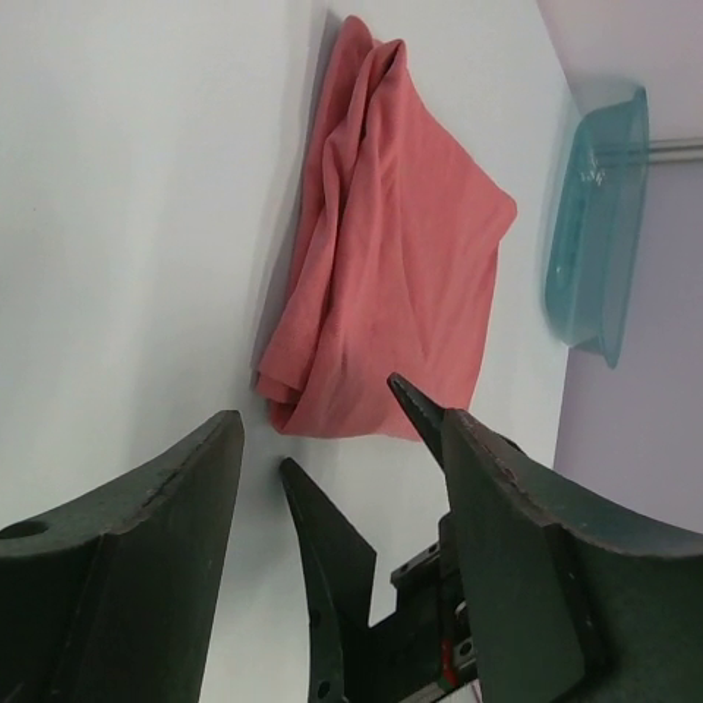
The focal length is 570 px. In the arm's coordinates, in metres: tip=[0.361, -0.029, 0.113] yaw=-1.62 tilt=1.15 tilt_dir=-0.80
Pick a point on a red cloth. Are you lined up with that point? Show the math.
Red cloth: at (404, 220)
Where the gripper would land if lowered straight down: (101, 372)
Offset right in the image ≈ 0.193 m
Offset up in the image ≈ 0.063 m
Image right, in the arm's axes = (cos(yaw), sin(yaw)) = (cos(-1.62), sin(-1.62)) = (-0.049, -0.999)
Image up, in the arm's axes = (-sin(yaw), cos(yaw)) = (0.999, -0.049)
Move = offset right × image right + offset up × image up = 0.193 × (-0.049, -0.999) + 0.063 × (0.999, -0.049) = (0.053, -0.196) m
Target = tip + move = (0.361, -0.029) + (0.053, -0.196) = (0.414, -0.225) m
Distance to move = √(0.053² + (-0.196)²) = 0.203 m
Lined up (within 0.02 m)? 0.203 ≥ 0.02, so no
